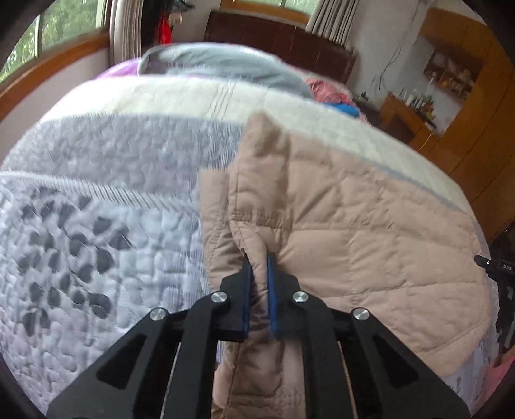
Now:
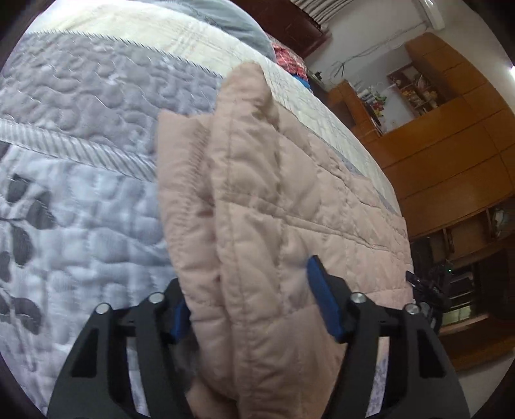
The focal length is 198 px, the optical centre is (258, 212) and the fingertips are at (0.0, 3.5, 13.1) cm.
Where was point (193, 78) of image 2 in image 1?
[230, 135]
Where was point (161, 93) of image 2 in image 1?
[205, 153]
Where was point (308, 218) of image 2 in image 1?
[322, 221]
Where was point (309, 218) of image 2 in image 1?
[324, 220]
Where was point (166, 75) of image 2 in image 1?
[207, 137]
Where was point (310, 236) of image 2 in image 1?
[326, 236]
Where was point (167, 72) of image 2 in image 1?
[207, 135]
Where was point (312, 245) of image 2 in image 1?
[329, 243]
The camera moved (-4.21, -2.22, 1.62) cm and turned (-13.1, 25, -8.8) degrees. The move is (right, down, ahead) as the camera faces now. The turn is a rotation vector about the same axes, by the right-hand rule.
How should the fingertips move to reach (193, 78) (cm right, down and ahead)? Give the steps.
Match in image 1: (230, 135)
Lens distortion: too large to triangulate
Estimated depth: about 15.6 cm
Right of the camera: about -6.5 cm
Down from the camera: about -13.4 cm
From the fingertips = (right, down, depth) - fingertips = (-6.5, -13.4, 15.6) - (0.0, 3.5, 13.1) = (-6.5, -16.9, 2.5) cm
Between the fingers? no
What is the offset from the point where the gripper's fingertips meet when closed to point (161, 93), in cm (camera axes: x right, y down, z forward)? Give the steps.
Match in image 1: (205, 153)
Lens distortion: too large to triangulate
Estimated depth: about 12.6 cm
Right of the camera: about -8.0 cm
Down from the camera: about -9.7 cm
From the fingertips = (right, down, depth) - fingertips = (-8.0, -9.7, 12.6) - (0.0, 3.5, 13.1) = (-8.0, -13.2, -0.5) cm
Between the fingers? no
